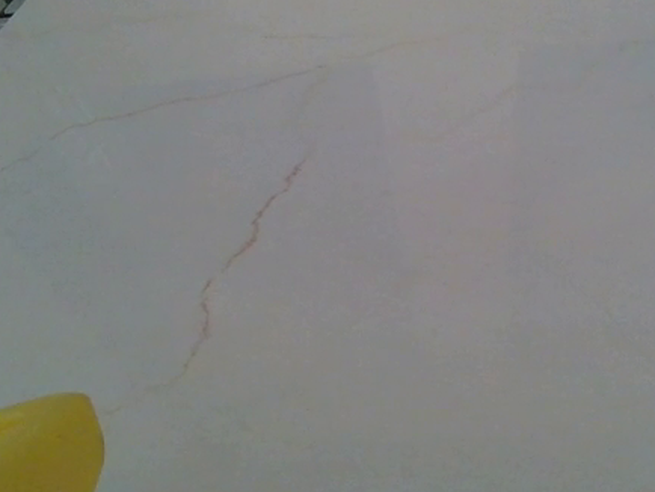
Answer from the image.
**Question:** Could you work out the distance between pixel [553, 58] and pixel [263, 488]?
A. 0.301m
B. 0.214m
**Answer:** B. 0.214m

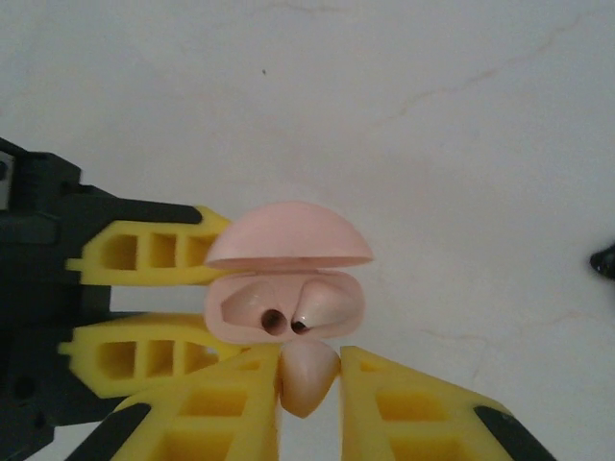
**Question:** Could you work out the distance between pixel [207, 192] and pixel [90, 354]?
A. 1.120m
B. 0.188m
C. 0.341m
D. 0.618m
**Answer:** B. 0.188m

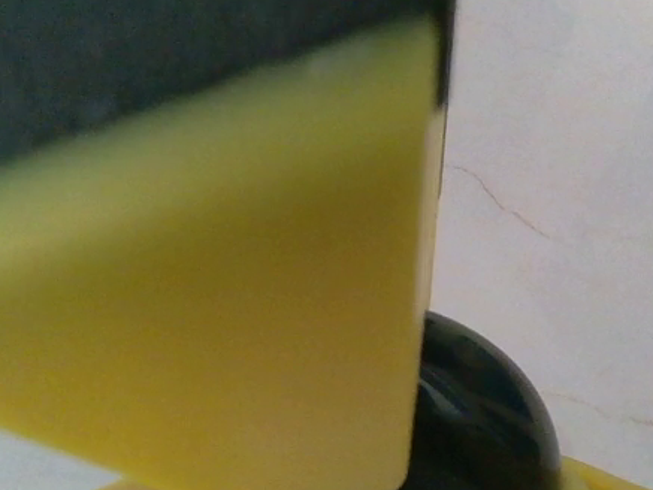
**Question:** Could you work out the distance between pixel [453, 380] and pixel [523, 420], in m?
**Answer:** 0.010m

